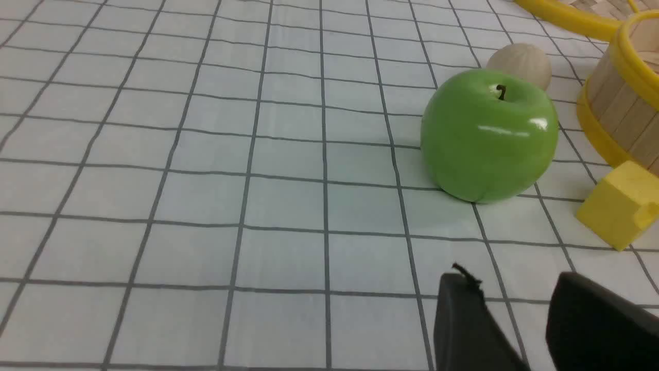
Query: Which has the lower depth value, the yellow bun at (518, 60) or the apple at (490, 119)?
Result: The apple, by the look of it.
